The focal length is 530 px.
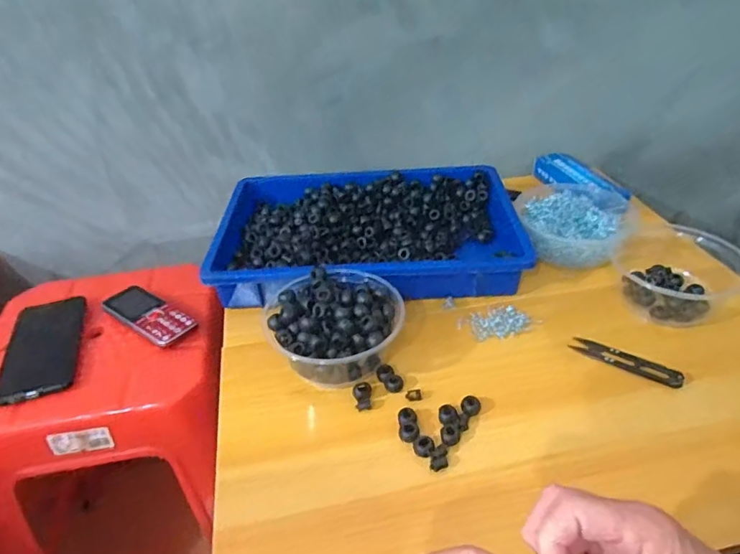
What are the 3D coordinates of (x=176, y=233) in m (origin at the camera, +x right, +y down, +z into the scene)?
(-0.293, -0.066, 0.805)

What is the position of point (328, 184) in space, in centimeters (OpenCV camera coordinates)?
(-5.8, -12.9, 74.4)

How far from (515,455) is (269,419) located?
0.220m

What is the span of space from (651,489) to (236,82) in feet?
2.123

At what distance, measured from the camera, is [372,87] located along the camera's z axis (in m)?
0.735

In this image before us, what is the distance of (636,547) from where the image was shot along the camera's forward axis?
9.61 inches

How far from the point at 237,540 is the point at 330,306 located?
210 mm

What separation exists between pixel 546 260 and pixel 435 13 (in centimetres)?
35.5

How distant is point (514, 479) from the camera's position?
1.413ft

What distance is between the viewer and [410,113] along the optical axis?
0.766 meters

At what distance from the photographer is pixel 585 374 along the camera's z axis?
0.505 metres

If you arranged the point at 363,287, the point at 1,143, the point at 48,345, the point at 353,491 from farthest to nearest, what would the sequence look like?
the point at 1,143, the point at 48,345, the point at 363,287, the point at 353,491

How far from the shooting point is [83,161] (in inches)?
28.67

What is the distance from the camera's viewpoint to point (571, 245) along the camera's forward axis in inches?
24.61

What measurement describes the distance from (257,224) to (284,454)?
12.94 inches

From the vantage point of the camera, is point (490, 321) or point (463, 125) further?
point (463, 125)

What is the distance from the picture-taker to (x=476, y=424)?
469 mm

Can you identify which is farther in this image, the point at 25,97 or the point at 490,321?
the point at 25,97

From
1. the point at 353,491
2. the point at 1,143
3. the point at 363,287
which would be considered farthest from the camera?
the point at 1,143

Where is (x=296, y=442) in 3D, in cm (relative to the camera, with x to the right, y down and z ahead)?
(-6.5, 14.6, 47.1)

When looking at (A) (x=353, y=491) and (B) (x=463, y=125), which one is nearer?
(A) (x=353, y=491)

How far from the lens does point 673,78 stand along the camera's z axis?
84.2cm

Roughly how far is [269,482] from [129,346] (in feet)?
0.954
